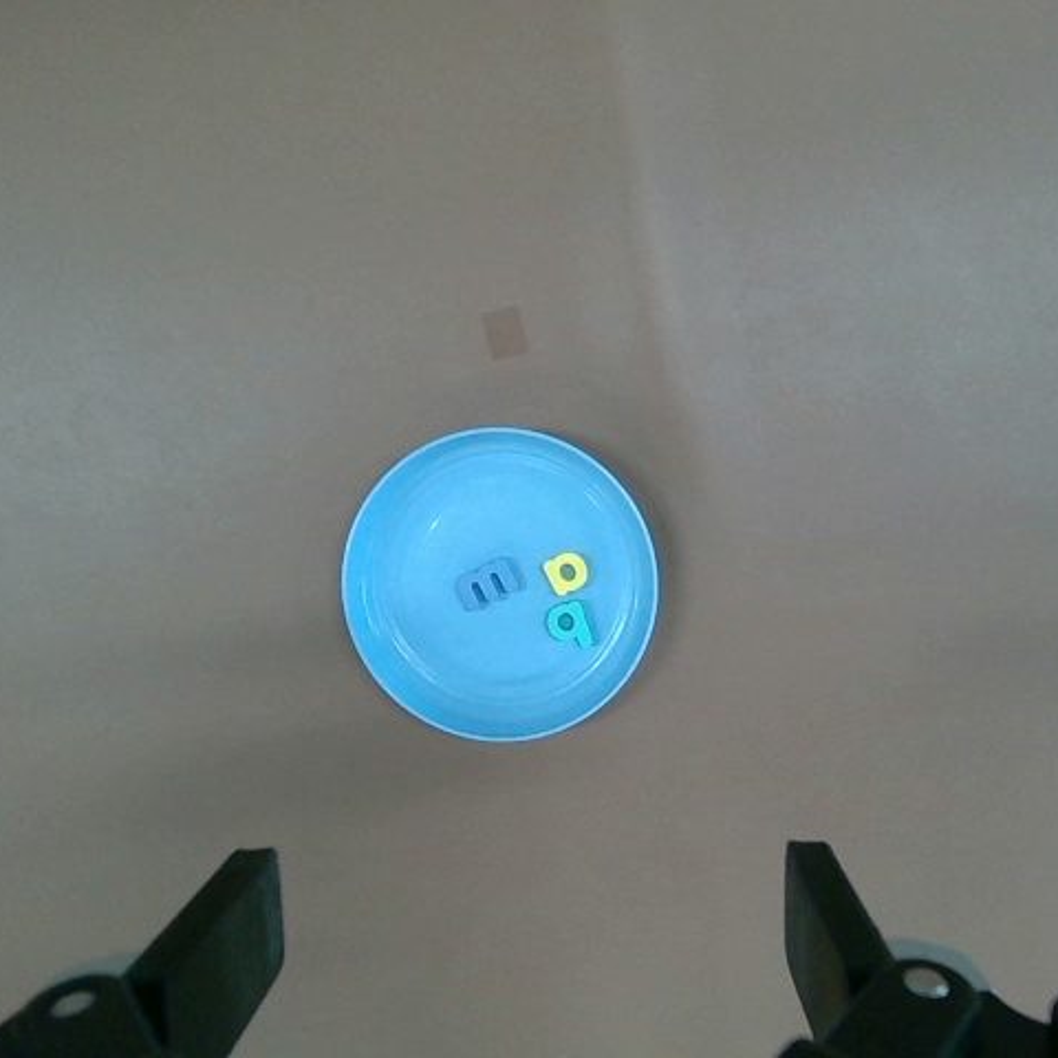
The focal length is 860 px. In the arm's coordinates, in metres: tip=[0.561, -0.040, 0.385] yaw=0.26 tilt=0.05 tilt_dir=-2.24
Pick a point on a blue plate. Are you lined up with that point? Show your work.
Blue plate: at (499, 556)
Where the gripper would land: (597, 565)
Error right in the picture ≈ -0.063 m
Error up in the picture ≈ 0.007 m
Picture right, in the arm's axes = (cos(yaw), sin(yaw)) = (cos(0.26), sin(0.26)) = (0.966, 0.257)
Picture up, in the arm's axes = (-sin(yaw), cos(yaw)) = (-0.257, 0.966)
Move = error right × picture right + error up × picture up = -0.063 × (0.966, 0.257) + 0.007 × (-0.257, 0.966) = (-0.063, -0.009) m
Target = tip + move = (0.561, -0.040) + (-0.063, -0.009) = (0.498, -0.049) m
Distance to move = √((-0.063)² + (-0.009)²) = 0.064 m
Lined up (within 0.02 m)? 0.064 ≥ 0.02, so no
